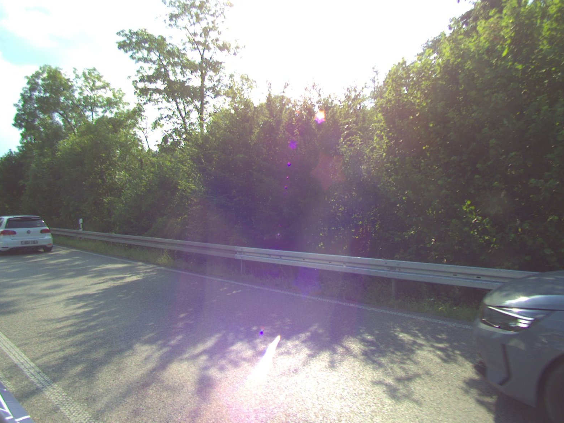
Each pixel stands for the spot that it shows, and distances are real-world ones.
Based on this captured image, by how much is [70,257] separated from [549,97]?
44.9ft

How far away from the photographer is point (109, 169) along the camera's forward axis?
2125 centimetres

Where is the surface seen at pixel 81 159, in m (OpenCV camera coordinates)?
(-10.58, -2.65, 18.77)

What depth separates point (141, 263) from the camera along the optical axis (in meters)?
10.7

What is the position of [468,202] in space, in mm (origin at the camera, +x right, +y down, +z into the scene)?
(3306, -162, 6406)

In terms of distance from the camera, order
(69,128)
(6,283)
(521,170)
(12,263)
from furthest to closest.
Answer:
(69,128)
(12,263)
(6,283)
(521,170)

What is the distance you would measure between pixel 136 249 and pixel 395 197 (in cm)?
919

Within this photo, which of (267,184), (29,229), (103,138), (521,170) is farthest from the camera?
(103,138)

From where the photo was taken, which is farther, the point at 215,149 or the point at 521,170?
the point at 215,149

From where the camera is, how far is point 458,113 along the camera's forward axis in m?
5.81

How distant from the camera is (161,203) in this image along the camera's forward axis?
14.7 meters

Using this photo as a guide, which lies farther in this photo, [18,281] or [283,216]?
[283,216]

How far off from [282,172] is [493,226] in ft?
17.9

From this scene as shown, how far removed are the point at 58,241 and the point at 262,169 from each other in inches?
328

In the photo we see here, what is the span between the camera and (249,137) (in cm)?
1010

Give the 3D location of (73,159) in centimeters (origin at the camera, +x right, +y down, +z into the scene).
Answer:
(-1087, -264, 1852)

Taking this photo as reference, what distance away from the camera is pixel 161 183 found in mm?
14900

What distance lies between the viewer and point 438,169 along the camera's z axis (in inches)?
287

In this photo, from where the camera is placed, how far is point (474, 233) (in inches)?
237

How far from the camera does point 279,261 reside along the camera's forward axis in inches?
312

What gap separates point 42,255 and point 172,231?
15.0ft

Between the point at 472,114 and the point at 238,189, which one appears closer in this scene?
the point at 472,114

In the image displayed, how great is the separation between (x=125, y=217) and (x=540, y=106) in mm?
14418
